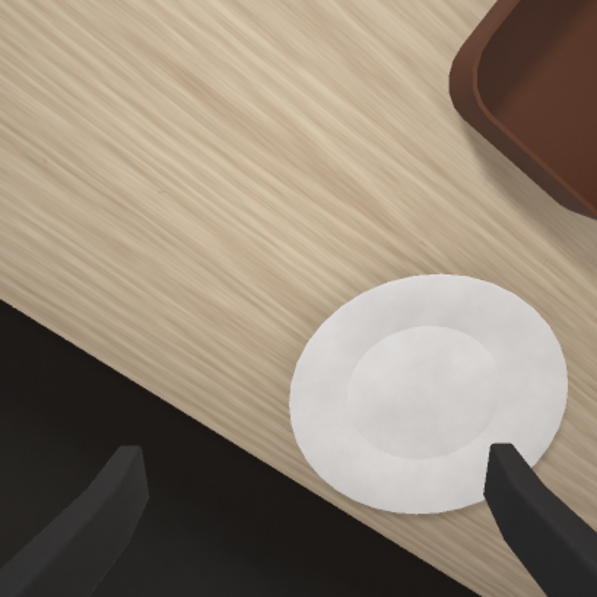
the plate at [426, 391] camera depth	41.6 centimetres
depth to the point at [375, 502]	44.3 centimetres
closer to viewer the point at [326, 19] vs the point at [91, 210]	the point at [326, 19]
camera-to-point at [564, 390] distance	39.4 centimetres
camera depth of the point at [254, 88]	33.8 centimetres
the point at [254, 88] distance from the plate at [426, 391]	28.4 centimetres
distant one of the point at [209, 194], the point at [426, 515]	the point at [426, 515]
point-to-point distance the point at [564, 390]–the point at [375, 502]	19.5 centimetres
